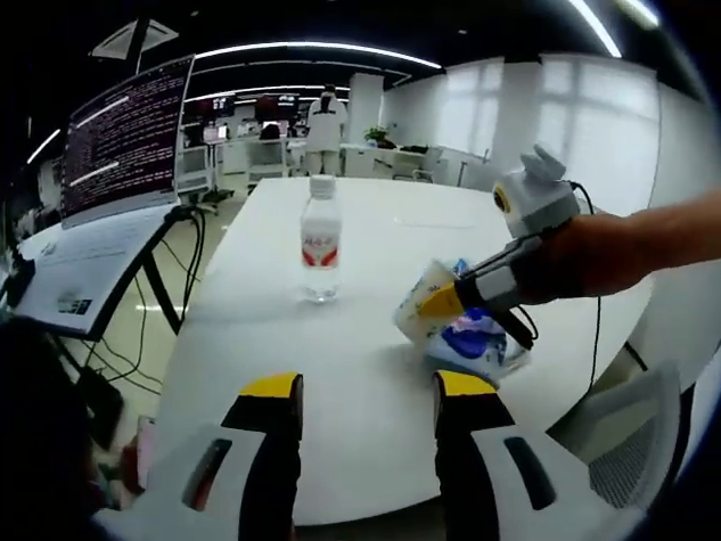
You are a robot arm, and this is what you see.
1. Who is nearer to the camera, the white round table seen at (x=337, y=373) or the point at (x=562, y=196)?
The point at (x=562, y=196)
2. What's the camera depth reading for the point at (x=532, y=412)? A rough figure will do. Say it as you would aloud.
Two hundred one millimetres
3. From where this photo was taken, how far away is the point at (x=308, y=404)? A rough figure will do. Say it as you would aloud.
Two hundred eighteen millimetres
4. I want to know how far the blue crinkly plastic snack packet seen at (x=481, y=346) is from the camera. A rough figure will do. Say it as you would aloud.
Two hundred eighty-four millimetres
